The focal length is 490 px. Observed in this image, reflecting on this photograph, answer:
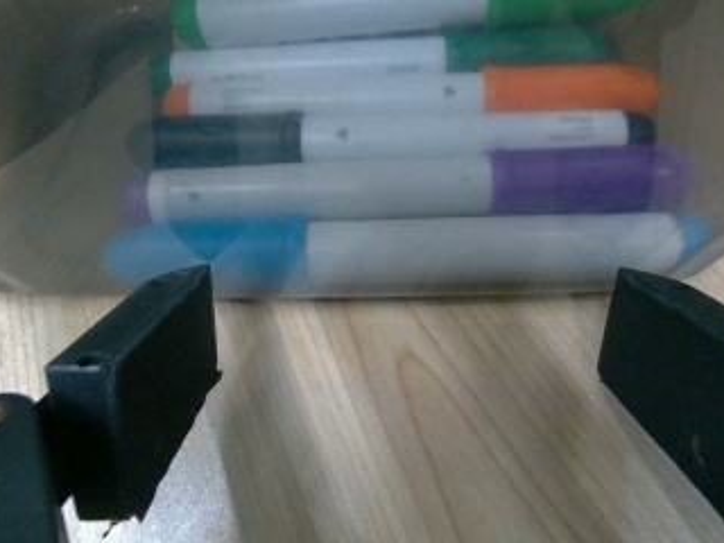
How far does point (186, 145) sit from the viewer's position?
8.4cm

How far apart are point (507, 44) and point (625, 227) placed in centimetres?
4.8

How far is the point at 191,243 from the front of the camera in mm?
92

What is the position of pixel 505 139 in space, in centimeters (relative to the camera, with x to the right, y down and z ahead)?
(2.5, -2.3, 8.4)

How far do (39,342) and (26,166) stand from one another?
0.056 metres

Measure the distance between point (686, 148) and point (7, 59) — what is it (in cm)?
10.6

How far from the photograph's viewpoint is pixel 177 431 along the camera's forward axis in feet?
0.250

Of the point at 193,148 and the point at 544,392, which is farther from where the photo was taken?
the point at 544,392

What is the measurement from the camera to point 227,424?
0.359 ft

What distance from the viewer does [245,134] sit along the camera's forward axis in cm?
8.3

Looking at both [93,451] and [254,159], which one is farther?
[254,159]

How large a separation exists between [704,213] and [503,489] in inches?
2.65

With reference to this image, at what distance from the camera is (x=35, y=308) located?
0.417 feet

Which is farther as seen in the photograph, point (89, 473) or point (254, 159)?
point (254, 159)

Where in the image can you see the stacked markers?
(401, 193)

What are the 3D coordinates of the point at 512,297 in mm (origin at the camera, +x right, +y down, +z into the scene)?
(37, 6, 121)

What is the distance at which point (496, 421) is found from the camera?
10.6cm

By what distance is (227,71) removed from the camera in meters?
0.073
